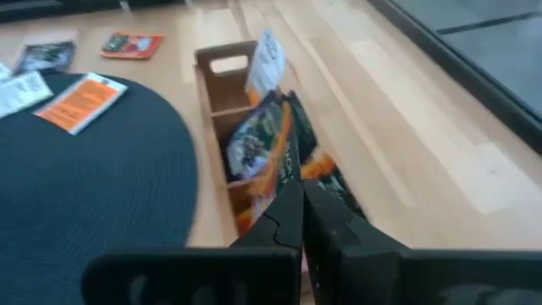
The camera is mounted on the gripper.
how far away is the surface at (249, 174) from the camera in this shot
(A) 131 mm
(B) 213 mm
Answer:
B
how far away is the surface at (273, 188) from the camera in this shot
(A) 185 mm
(B) 117 mm
Answer:
A
how far away is the surface at (510, 56) from the camera in this shot
(A) 3304 mm
(B) 1689 mm
Answer:
B
